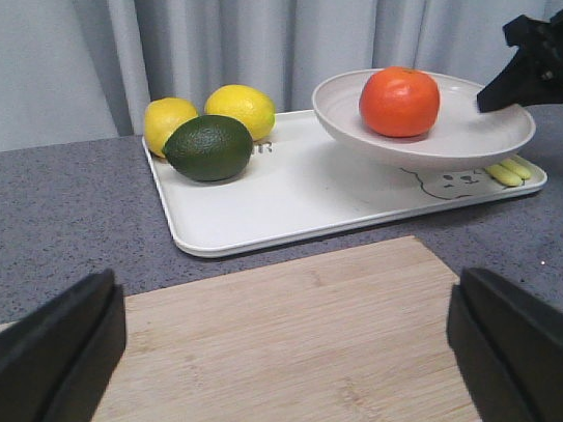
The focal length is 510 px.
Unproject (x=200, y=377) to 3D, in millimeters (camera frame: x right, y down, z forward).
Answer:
(-44, 91, 286)

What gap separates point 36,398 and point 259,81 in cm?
61.5

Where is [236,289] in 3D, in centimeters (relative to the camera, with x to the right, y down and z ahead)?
(-3.0, 5.3, 34.9)

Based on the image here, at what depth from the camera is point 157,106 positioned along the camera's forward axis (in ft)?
1.745

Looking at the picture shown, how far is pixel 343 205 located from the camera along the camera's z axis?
0.470 meters

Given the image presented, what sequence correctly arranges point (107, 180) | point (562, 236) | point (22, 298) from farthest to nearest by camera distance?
point (107, 180), point (562, 236), point (22, 298)

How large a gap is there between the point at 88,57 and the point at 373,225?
368mm

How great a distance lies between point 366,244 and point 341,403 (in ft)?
0.562

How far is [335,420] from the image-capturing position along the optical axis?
10.43 inches

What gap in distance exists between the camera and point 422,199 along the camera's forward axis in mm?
483

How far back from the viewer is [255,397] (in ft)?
0.905

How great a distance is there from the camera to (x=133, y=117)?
0.615m

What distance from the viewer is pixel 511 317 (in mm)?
82

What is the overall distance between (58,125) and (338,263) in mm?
383

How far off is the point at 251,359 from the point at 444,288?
14.3 centimetres

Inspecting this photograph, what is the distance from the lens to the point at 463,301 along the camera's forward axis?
0.327 ft

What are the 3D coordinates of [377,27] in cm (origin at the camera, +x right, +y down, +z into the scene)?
(13.5, -25.8, 70.2)

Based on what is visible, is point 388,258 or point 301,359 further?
point 388,258

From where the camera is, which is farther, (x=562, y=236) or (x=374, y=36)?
(x=374, y=36)

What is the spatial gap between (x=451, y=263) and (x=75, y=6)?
1.500 ft

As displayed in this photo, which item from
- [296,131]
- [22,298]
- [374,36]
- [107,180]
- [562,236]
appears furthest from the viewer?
[374,36]

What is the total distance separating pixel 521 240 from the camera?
1.416 feet

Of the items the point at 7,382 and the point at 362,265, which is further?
the point at 362,265
